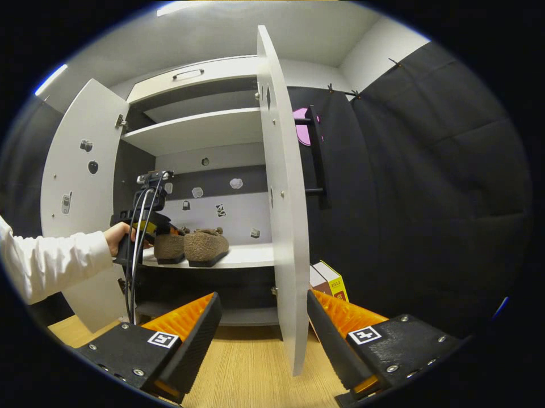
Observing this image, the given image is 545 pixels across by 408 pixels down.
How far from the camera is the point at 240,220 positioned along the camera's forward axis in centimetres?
70.0

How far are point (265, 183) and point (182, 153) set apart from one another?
1.312 feet

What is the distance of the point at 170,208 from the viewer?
67.4cm

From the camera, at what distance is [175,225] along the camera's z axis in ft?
2.21

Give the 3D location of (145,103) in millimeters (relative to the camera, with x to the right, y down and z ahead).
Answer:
(-455, -428, 439)

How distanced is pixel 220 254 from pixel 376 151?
0.92 metres

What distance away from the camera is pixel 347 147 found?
2.836ft

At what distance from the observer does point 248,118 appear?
1.651 feet

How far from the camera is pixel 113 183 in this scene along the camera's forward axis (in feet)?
1.26

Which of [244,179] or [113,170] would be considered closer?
[113,170]

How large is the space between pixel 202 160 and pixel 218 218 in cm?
28.5

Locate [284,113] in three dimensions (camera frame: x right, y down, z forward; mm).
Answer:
(13, -102, 158)

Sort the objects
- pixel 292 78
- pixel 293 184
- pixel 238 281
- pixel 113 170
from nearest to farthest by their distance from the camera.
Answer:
pixel 293 184 → pixel 113 170 → pixel 238 281 → pixel 292 78

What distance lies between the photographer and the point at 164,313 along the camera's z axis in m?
0.36

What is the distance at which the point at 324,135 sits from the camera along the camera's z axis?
2.884 ft

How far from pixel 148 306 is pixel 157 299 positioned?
59mm

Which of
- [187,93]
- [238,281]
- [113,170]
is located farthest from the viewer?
[238,281]

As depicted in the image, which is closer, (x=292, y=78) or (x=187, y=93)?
(x=187, y=93)

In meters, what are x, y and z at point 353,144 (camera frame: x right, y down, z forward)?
(0.444, -0.370, 0.866)

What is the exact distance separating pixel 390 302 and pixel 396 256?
0.34 meters

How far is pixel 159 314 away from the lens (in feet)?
1.15

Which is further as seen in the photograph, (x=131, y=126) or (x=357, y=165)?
(x=357, y=165)

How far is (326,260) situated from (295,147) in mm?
785
